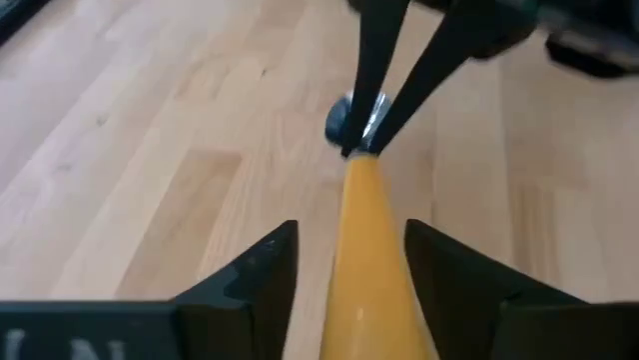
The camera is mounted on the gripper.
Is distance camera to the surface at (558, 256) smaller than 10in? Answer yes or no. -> Yes
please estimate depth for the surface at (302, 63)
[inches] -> The surface at (302, 63) sits about 11.5in away.
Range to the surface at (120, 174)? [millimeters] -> 252mm from the camera.
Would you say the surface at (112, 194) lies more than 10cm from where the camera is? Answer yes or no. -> Yes
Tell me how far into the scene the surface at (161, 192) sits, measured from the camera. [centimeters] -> About 23.8cm from the camera.
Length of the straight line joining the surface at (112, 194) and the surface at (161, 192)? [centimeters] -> ~4.1cm
